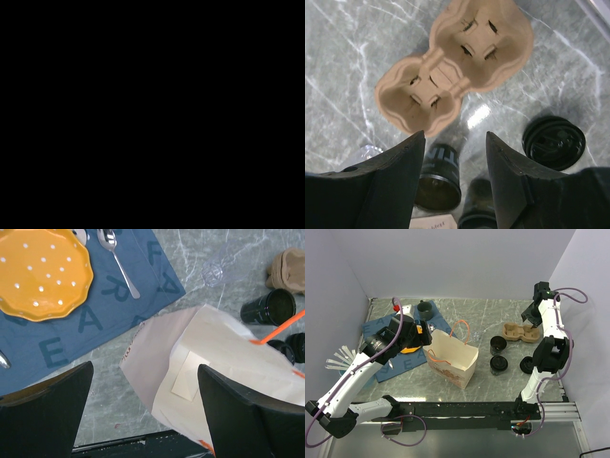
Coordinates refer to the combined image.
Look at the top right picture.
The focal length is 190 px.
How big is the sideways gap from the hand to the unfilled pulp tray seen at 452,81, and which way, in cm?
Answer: left 0.6 cm
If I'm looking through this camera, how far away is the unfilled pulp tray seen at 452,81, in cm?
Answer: approx. 23.3 cm
